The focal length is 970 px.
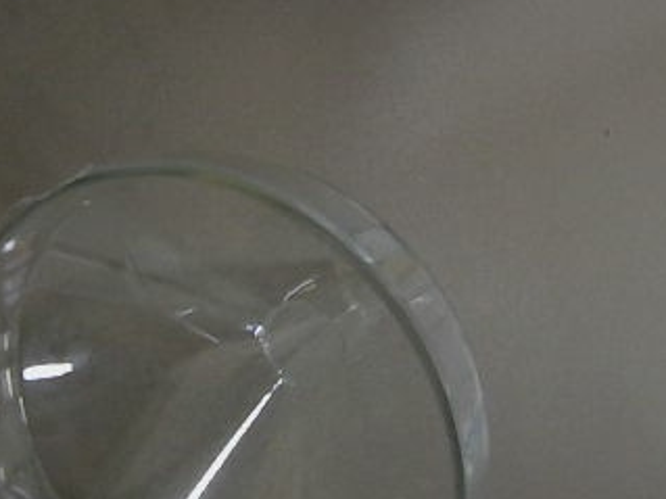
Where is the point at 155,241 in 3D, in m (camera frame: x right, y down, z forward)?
(-0.043, -0.002, 0.240)

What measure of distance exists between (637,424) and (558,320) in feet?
0.203

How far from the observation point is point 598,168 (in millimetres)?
337

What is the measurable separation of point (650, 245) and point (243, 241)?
0.176 m

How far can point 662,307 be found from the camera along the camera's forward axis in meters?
0.365

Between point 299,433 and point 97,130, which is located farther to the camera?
point 299,433

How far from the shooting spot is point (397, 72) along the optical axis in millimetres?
282

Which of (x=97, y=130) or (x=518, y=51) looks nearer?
(x=97, y=130)

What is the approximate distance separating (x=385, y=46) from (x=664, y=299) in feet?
0.529

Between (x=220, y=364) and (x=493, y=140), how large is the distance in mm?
116

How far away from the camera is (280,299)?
26.2cm

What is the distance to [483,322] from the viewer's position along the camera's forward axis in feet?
1.016

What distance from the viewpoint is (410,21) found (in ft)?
0.930

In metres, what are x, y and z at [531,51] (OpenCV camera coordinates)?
(0.066, -0.066, 0.314)

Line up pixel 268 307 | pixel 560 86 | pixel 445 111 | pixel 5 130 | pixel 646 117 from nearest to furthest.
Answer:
1. pixel 5 130
2. pixel 268 307
3. pixel 445 111
4. pixel 560 86
5. pixel 646 117

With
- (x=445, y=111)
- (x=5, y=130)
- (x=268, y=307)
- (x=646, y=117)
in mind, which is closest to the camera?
(x=5, y=130)

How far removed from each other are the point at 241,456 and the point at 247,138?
0.271ft

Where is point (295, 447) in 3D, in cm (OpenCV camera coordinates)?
(-1.0, 5.3, 26.8)

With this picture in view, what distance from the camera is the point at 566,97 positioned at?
325mm

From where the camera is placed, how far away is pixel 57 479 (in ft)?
0.761

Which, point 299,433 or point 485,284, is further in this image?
point 485,284

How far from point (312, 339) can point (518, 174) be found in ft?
0.310

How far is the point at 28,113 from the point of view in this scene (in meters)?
0.221
